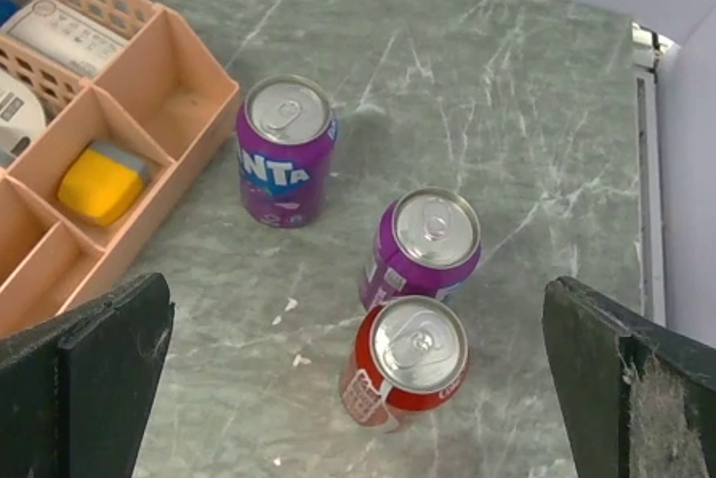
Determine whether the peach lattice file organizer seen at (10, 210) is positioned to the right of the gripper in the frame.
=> no
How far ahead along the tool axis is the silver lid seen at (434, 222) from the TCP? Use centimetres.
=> 15.2 cm
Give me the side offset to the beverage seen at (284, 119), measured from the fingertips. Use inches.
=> left by 2.3 in
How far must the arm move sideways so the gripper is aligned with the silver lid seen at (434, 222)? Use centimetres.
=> right by 3.5 cm
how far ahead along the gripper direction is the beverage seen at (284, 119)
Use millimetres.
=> 211 mm
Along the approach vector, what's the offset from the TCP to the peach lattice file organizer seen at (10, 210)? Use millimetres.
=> 165 mm
